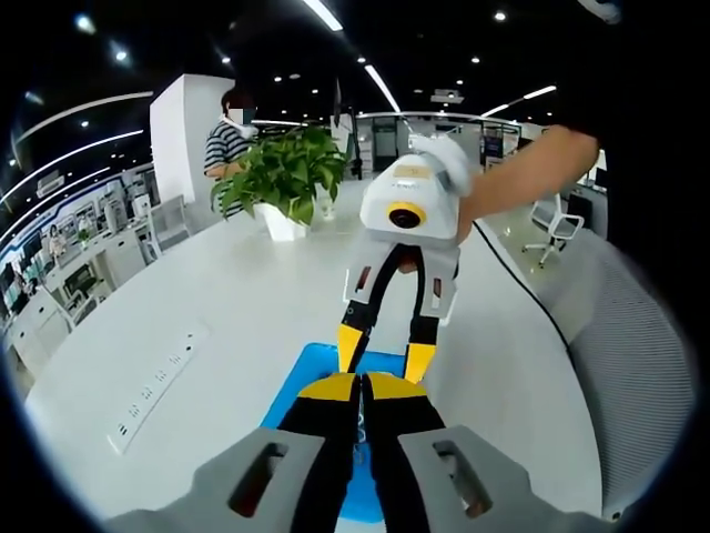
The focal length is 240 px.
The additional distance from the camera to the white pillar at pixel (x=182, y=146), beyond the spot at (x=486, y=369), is 176 cm.
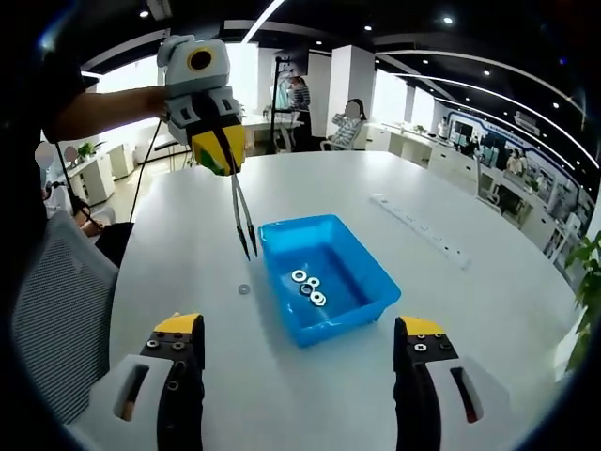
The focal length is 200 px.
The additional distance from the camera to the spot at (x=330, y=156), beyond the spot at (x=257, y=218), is 41 cm.
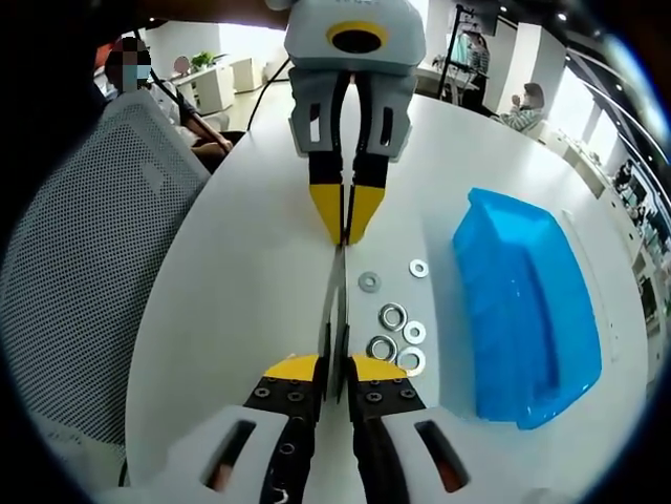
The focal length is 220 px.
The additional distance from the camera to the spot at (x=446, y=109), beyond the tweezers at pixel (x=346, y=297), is 29 cm.
